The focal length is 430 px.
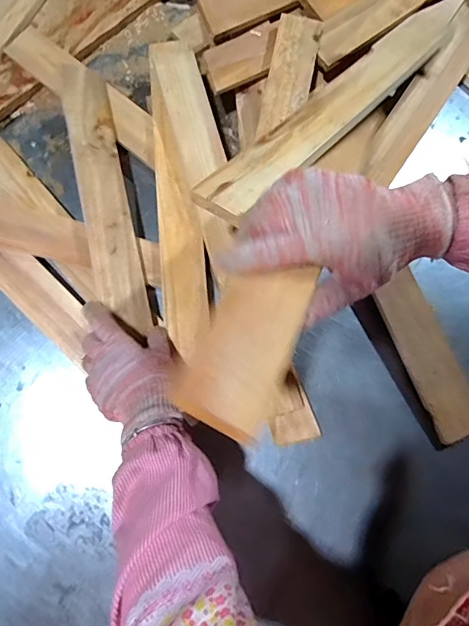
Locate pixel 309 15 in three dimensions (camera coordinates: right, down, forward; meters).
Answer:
(0.106, -0.421, 0.575)

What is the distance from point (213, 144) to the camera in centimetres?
55.6

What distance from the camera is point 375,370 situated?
589 mm

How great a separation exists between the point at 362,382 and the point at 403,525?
0.18 meters

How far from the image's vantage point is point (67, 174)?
0.60m

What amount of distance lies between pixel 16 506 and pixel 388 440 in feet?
1.54

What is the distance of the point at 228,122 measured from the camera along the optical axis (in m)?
0.64

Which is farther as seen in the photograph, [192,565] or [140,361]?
[140,361]

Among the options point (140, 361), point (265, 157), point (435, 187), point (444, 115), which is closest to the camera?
point (435, 187)

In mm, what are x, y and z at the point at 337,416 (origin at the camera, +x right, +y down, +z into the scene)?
(135, 133, 576)

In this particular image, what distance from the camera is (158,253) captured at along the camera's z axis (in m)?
0.57

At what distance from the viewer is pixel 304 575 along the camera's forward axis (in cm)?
53.3

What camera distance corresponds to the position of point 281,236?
1.056 feet

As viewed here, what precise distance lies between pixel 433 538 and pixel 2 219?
0.68 m

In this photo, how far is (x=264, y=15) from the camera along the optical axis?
57.6 cm

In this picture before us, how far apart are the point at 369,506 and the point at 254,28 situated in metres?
0.66

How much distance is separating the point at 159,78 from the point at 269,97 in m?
0.15

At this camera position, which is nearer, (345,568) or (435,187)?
(435,187)

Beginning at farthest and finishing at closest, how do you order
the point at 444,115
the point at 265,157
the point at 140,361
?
the point at 444,115
the point at 140,361
the point at 265,157

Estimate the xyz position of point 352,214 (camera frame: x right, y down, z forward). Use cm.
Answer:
(8.9, -7.5, 31.8)

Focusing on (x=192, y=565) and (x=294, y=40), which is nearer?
(x=192, y=565)

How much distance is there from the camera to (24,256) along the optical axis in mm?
545

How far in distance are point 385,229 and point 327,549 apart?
41.2cm
